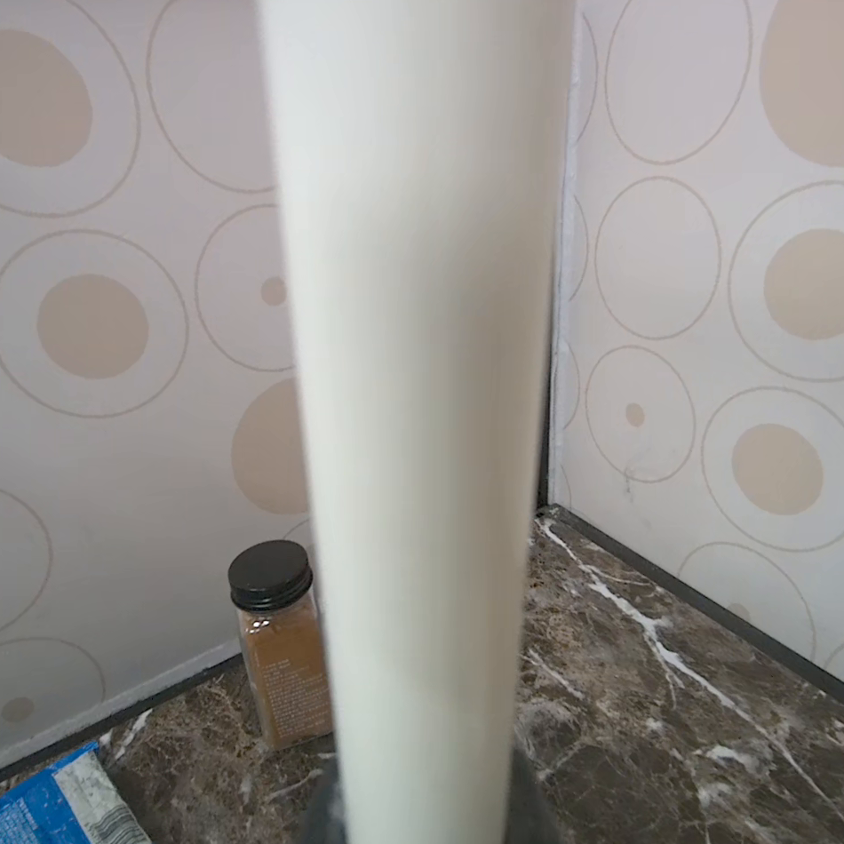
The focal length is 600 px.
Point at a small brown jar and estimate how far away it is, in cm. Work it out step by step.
Location: (272, 567)
Edges: (263, 543), (303, 739)
Size in pixels = √((303 - 263)² + (739 - 543)²) = 200 px
Real size ≈ 11.0 cm
Depth = focal length · real size / size in pixels = 600 · 11.0 / 200 = 33.0 cm
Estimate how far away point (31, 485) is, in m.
0.364
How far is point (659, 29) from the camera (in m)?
0.373
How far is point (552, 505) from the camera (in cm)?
58.5
